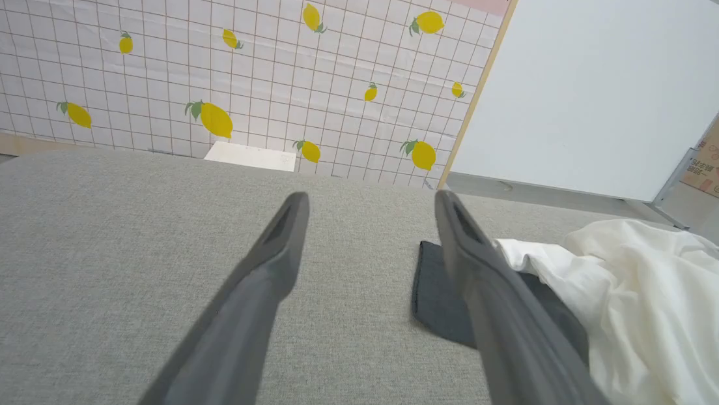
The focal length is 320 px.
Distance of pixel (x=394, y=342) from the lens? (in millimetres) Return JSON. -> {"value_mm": 232}
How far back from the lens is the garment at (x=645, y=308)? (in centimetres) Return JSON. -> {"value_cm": 21.1}
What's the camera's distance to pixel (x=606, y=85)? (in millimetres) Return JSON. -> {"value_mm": 1106}
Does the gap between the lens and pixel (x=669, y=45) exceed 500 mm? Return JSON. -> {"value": true}
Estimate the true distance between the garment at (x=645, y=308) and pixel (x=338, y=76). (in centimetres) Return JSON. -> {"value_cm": 76.8}
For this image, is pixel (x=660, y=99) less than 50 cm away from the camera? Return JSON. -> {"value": false}
